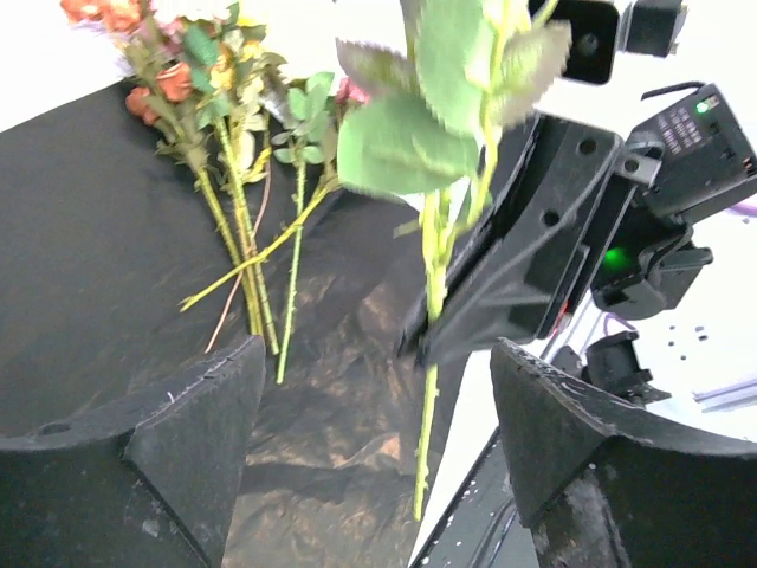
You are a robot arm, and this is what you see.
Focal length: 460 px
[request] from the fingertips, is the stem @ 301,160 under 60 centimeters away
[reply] yes
